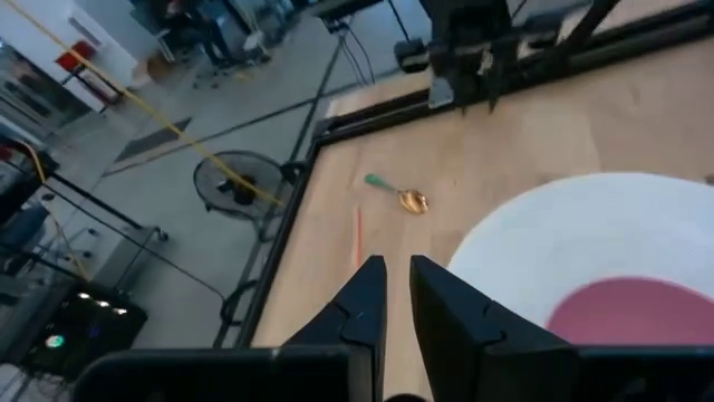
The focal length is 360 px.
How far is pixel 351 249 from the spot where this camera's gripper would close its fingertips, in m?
0.509

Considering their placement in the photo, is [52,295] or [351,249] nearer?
[351,249]

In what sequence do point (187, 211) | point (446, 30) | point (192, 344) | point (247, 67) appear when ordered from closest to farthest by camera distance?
point (446, 30), point (192, 344), point (187, 211), point (247, 67)

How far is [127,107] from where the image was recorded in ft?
20.125

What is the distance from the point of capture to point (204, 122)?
14.029ft

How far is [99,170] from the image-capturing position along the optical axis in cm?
504.3

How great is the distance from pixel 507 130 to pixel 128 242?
10.979ft

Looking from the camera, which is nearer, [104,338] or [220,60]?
[104,338]

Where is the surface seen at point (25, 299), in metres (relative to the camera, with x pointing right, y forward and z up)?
(-1.984, 2.123, -0.560)

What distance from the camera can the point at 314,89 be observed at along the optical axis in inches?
130.27

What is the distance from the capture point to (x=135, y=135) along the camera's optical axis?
17.231 ft

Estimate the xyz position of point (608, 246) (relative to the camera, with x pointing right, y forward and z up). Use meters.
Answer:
(0.287, 0.415, -0.047)

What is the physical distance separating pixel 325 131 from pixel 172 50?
530.3 cm

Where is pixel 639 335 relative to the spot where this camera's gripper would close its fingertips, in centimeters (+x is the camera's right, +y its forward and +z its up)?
(24.3, 21.4, -9.9)

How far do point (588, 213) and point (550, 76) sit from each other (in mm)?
290

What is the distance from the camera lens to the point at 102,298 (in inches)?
91.96

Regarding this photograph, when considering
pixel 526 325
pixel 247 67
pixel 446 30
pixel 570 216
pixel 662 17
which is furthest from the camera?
pixel 247 67

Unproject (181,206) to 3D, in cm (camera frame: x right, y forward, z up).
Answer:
(-159.3, 321.2, -0.8)

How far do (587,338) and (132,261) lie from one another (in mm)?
3279

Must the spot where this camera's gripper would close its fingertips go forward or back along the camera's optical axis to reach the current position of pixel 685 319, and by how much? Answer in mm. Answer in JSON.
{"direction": "forward", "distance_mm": 194}

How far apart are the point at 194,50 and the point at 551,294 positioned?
5.723 meters

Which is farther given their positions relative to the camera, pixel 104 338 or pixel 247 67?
pixel 247 67

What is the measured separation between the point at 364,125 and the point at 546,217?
0.447 metres

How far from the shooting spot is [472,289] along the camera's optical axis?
81 mm

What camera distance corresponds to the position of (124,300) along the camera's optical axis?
244.2 centimetres

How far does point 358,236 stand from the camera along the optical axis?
0.627 metres

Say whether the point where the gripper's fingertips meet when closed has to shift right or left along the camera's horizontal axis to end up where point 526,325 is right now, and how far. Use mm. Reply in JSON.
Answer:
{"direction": "right", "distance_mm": 19}
